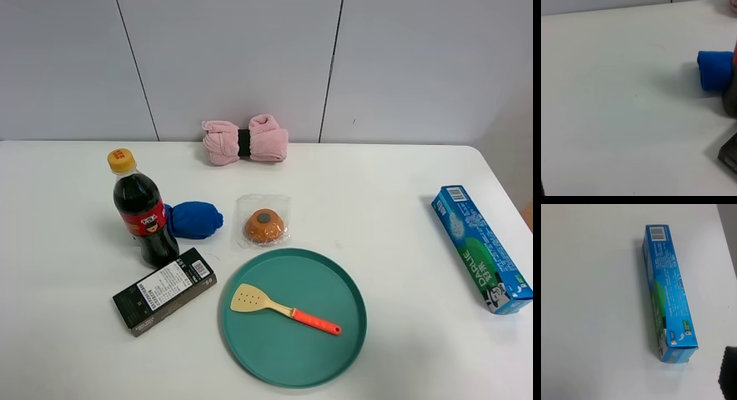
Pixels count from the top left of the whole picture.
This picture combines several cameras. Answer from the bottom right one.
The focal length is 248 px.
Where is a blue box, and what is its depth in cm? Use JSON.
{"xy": [667, 291], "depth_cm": 37.6}
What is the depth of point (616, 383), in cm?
35.5
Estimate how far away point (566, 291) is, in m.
0.43
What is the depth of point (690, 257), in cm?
49.3
